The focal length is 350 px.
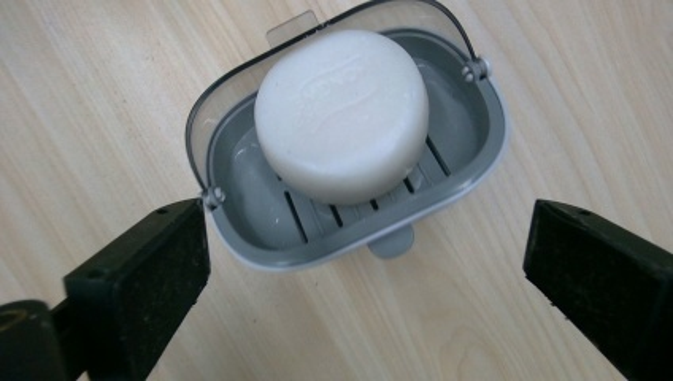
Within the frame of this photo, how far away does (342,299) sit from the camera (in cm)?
20.0

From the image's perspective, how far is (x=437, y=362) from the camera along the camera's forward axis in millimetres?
204

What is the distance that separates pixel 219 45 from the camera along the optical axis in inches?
7.28

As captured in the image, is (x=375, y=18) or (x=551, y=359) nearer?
(x=375, y=18)

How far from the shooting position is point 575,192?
193 mm

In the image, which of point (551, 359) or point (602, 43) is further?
point (551, 359)

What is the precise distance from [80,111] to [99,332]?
0.583ft

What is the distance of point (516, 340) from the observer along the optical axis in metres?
0.20

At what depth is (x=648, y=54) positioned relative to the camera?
0.604ft

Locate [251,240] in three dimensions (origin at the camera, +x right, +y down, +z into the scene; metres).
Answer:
(-0.040, 0.024, 0.165)

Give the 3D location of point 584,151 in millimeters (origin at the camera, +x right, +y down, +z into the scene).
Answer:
(138, -21, 190)

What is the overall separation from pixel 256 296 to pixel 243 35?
5.72 inches

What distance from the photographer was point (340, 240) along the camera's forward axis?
159 mm

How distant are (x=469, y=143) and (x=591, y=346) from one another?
0.487 feet

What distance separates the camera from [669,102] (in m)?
0.19

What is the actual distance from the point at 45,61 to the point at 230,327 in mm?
180

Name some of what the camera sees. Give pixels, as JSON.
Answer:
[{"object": "round white soap bar", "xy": [342, 115]}, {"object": "grey soap dish", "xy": [349, 159]}]
